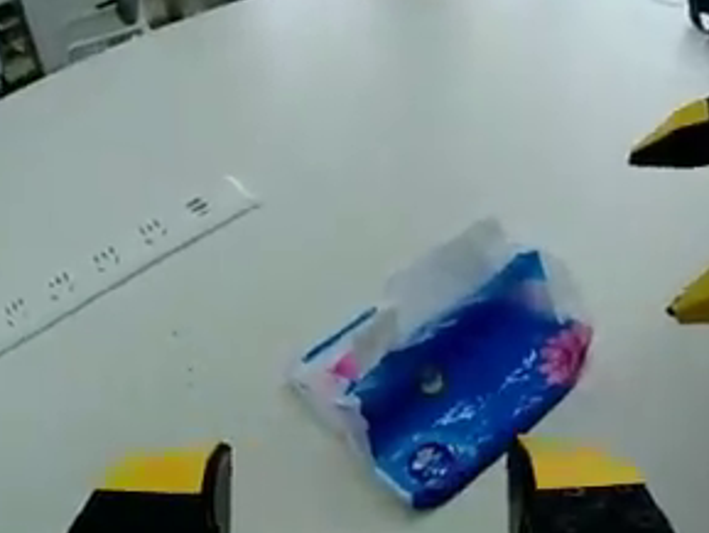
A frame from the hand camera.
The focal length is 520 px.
Query: Check: the tissue pack located at (450, 367) nearer than 40 cm to camera? Reply YES or NO.
Result: YES
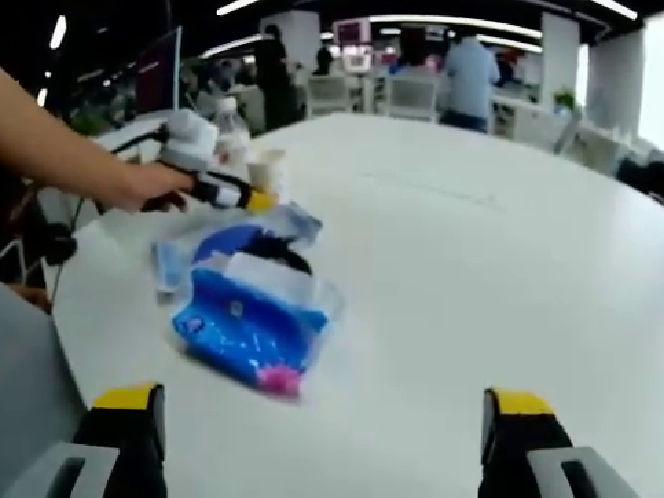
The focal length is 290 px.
Query: Check: the pouch located at (255, 315) nearer than 10 cm to camera? Reply YES or NO.
Result: NO
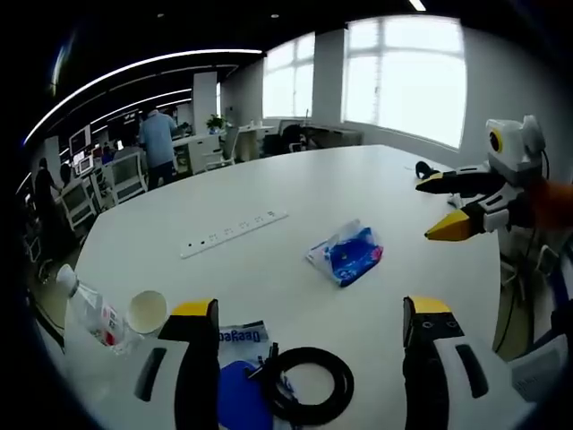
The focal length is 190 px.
Query: Check: the blue tissue pack located at (346, 254) nearer than 30 cm to camera? Reply YES or NO.
Result: NO
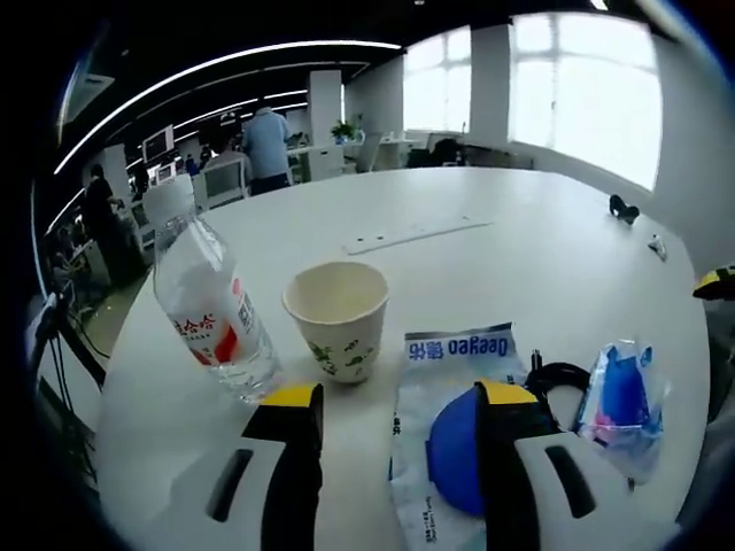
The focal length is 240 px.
Query: Check: the spot at pixel (225, 308) nearer than 6 cm to camera? Reply YES or NO.
Result: NO
